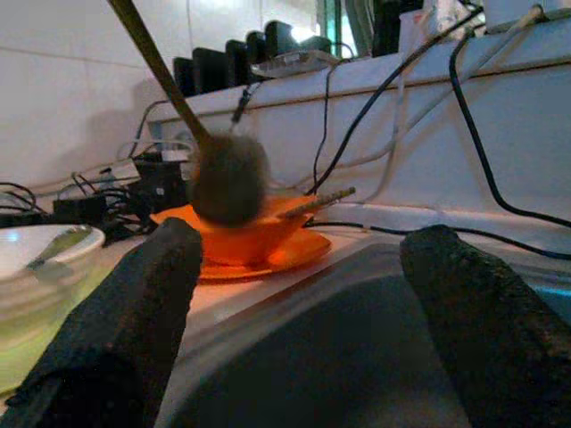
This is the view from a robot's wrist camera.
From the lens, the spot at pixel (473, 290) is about 0.073 m away.
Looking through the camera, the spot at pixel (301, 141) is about 0.560 m away.
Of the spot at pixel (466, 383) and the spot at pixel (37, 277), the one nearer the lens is the spot at pixel (466, 383).
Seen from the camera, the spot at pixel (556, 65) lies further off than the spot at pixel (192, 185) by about 0.191 m.
